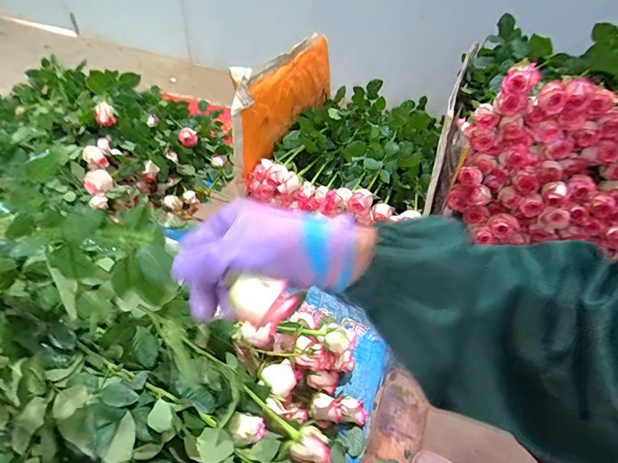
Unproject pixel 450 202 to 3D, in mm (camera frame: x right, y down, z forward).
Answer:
(264, -55, 659)

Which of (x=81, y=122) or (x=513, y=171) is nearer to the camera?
(x=513, y=171)

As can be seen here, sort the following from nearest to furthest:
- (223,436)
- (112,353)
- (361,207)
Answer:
(223,436), (112,353), (361,207)

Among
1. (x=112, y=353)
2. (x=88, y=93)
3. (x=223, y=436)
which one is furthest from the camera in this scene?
(x=88, y=93)

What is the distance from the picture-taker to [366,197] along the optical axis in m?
0.677

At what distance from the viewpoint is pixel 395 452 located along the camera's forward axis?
22.15 inches

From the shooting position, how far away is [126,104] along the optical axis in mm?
1010

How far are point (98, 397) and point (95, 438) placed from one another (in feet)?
0.168

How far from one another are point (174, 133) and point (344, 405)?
91.8 centimetres

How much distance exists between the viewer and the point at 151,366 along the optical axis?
52.0 centimetres

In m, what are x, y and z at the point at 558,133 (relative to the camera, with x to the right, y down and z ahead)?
(0.433, -0.171, 0.612)

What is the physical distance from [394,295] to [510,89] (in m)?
0.520

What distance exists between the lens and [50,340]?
50.1cm

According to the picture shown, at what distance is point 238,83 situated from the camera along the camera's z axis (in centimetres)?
65.5

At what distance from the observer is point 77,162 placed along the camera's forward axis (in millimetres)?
862

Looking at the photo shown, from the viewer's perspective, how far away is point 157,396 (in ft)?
1.599

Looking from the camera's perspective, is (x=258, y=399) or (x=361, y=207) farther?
(x=361, y=207)

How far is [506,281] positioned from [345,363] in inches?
18.02

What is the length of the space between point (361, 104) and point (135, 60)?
1.500 metres

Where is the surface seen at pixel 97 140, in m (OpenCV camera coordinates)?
(-0.551, -0.237, 0.902)

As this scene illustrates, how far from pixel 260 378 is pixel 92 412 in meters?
0.217

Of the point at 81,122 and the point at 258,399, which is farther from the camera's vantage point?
the point at 81,122

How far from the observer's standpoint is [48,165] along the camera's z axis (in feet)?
2.865
